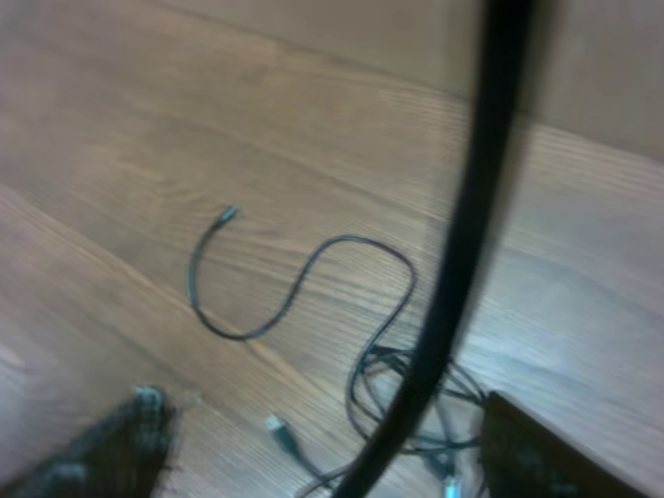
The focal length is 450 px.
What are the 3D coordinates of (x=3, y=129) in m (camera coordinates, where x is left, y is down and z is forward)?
(0.522, -0.190, 0.704)

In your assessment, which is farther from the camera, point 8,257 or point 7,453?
point 8,257

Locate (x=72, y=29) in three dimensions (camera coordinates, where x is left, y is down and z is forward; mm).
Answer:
(446, -378, 762)

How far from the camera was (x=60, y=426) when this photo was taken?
0.504 m

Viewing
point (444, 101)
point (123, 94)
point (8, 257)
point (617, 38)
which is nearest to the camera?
point (617, 38)

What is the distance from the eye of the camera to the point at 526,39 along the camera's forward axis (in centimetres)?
44.0

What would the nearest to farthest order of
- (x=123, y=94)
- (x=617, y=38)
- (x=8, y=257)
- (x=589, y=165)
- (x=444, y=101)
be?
(x=617, y=38)
(x=589, y=165)
(x=444, y=101)
(x=8, y=257)
(x=123, y=94)

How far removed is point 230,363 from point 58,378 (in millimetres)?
217

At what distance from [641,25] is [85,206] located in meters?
0.657

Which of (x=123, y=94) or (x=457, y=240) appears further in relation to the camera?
(x=123, y=94)

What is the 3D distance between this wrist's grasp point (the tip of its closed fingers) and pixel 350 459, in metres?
0.377

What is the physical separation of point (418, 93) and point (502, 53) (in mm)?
123

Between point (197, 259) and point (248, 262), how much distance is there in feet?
0.221

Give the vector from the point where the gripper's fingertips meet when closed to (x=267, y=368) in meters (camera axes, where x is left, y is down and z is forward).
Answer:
(0.068, 0.094, 0.385)

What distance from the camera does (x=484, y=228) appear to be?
0.488 metres

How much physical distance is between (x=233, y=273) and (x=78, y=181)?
29.2 centimetres

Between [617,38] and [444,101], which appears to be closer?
[617,38]

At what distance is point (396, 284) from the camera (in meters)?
0.485

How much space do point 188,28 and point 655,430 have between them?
0.783m

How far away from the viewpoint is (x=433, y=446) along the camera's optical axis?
0.422 m

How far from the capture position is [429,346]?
455mm

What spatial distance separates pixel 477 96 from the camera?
54.1 cm

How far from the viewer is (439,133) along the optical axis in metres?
0.542

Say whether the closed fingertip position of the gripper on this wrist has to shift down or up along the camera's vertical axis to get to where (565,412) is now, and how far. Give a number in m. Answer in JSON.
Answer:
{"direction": "down", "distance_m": 0.116}

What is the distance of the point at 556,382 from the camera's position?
420 millimetres

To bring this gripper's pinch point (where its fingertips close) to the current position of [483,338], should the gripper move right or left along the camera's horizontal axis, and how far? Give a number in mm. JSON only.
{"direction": "right", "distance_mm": 152}

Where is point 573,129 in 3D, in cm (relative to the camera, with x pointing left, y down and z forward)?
(-27.5, -13.6, 50.7)
